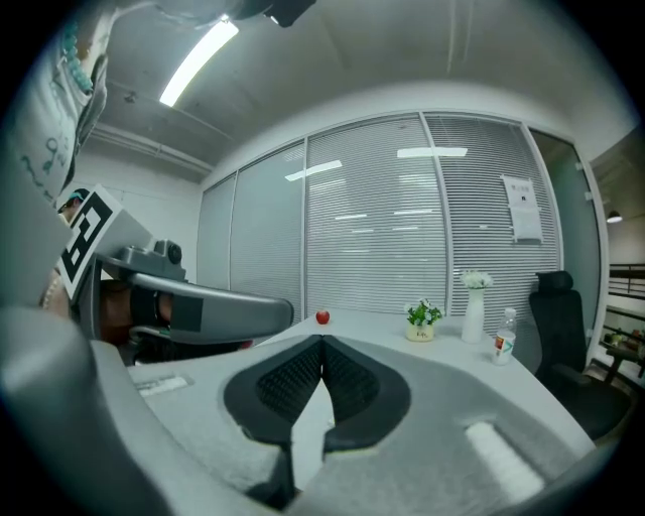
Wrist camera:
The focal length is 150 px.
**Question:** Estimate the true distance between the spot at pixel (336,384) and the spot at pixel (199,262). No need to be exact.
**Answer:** 306 cm.

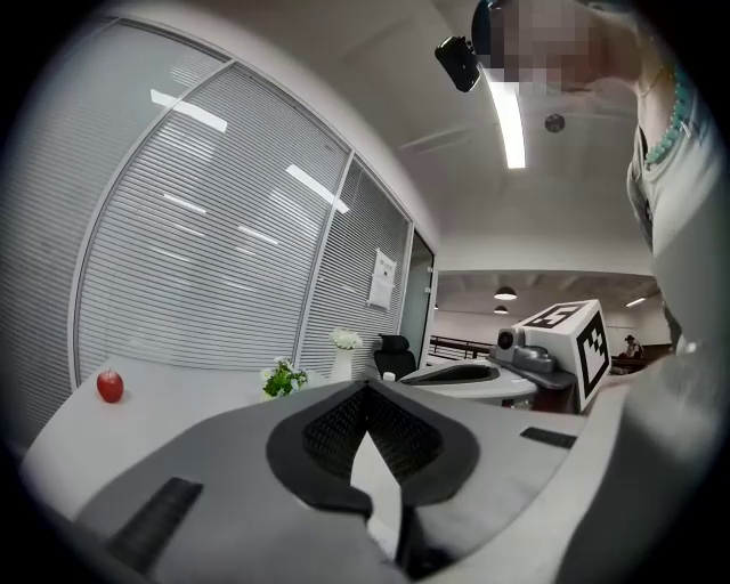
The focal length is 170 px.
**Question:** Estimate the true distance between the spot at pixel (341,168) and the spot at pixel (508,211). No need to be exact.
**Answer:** 280 cm.

